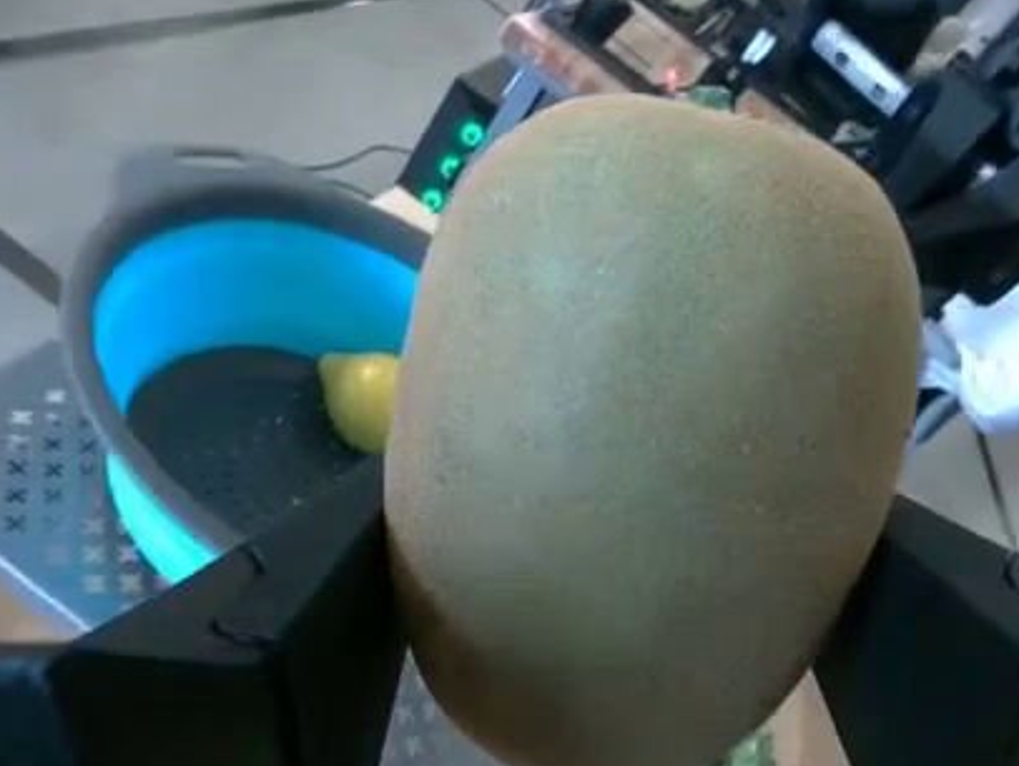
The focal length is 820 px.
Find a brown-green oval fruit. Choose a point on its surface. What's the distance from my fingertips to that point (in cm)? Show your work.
Where the fingertips would meet: at (594, 493), depth ~ 11.0 cm
Brown-green oval fruit: at (656, 390), depth ~ 6.3 cm
Forward = object depth - fingertip depth = 6.3 - 11.0 = -4.7 cm
Right of the fingertips ~ 0.0 cm
Down from the fingertips ~ -1.6 cm
Straight-line distance = sqrt(forward**2 + right**2 + down**2) = sqrt((-4.7)**2 + 0.0**2 + (-1.6)**2) = 5.0 cm
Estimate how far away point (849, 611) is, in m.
0.08
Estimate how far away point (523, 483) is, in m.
0.07
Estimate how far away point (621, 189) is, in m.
0.07
